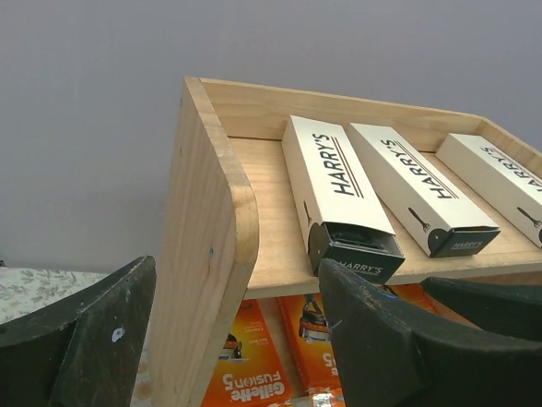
Compared with the orange pack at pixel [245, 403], is the top tier down or up in the picture?
Up.
gripper moves left: farther from the box at pixel [441, 217]? Answer yes or no.
Yes.
in the photo, does the top tier have to go down or up to get to the box at pixel [441, 217]?
Down.
